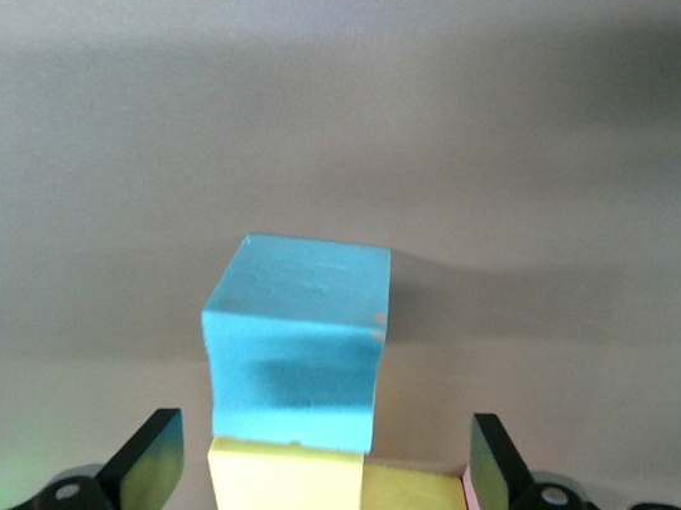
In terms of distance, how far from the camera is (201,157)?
197 mm

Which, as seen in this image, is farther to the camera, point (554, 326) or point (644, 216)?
point (554, 326)

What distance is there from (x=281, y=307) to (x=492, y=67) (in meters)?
0.11

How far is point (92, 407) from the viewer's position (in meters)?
0.27

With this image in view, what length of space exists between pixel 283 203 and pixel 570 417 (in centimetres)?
17.9

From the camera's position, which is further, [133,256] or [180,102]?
[133,256]

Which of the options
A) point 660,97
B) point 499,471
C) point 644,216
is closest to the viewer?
point 499,471

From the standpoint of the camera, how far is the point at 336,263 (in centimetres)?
19.6

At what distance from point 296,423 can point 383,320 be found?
53mm

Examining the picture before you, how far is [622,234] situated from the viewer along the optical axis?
0.636 feet

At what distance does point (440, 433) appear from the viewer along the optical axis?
0.26 metres

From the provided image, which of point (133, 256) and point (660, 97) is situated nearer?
point (660, 97)

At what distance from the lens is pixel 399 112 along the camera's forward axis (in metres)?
0.18

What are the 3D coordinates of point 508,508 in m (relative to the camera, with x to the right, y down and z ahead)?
(0.038, 0.057, 0.108)

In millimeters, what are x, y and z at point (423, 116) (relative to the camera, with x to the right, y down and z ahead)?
(31, -51, 180)

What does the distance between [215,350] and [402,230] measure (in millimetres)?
88

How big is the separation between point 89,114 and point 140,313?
0.310ft

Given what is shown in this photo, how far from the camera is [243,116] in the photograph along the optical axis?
0.19 m

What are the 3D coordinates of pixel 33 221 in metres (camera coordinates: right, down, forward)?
(-0.135, -0.015, 0.219)

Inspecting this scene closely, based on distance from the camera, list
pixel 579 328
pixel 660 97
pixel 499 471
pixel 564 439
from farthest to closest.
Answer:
pixel 564 439, pixel 579 328, pixel 660 97, pixel 499 471

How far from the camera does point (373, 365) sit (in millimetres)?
166

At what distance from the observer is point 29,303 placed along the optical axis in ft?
0.79

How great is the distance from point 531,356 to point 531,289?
0.123ft
